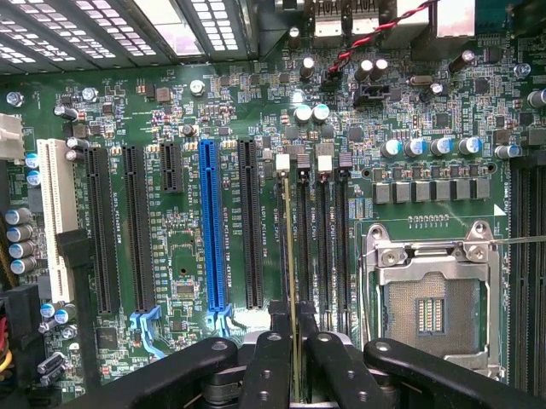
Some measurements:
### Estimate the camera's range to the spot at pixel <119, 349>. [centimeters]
18.9 centimeters.

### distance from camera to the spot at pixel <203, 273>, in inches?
7.3 inches.

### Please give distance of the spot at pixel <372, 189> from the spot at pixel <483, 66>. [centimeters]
8.6 centimeters.

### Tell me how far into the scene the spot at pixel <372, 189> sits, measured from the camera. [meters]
0.179 meters.

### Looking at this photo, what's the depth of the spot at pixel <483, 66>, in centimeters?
17.3 centimeters.

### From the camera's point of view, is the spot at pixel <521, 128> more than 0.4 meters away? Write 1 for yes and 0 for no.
0

